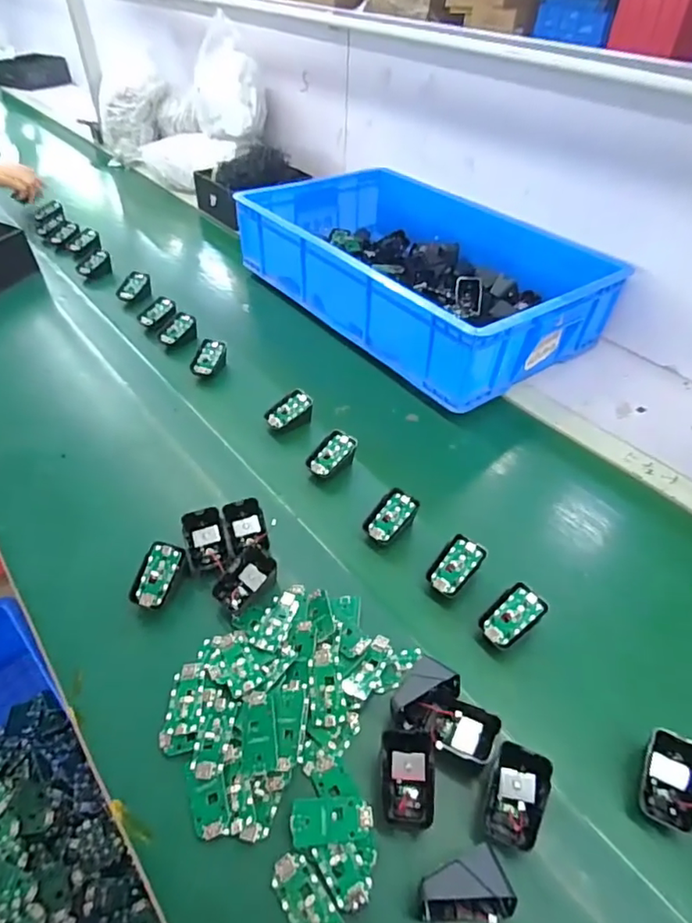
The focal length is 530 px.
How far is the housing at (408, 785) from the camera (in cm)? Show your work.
Endpoints: (408, 731), (408, 828)
Physical size ≈ 8.0 cm
Size in pixels = 828 − 731 = 97 px
Distance = focal length × physical size ÷ size in pixels = 530 × 8.0 ÷ 97 = 43.7 cm
